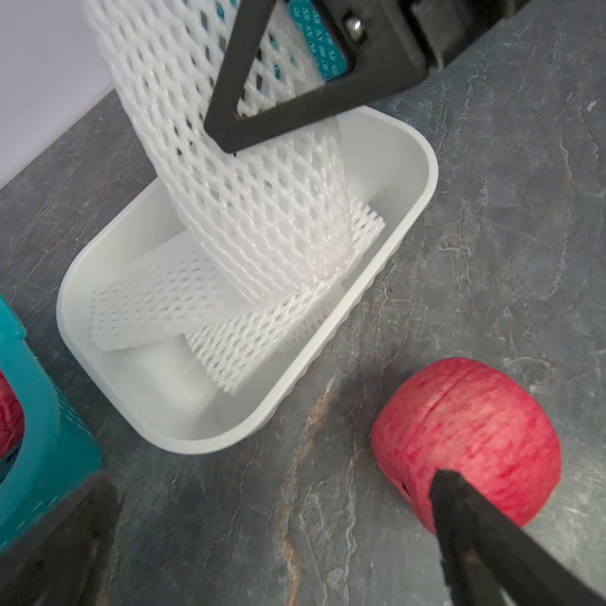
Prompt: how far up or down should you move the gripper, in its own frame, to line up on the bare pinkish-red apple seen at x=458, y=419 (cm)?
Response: 2.3 cm down

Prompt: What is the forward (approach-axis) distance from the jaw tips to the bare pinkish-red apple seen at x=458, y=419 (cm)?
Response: around 4.7 cm

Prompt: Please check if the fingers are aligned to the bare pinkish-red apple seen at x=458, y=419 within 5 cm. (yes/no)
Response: no

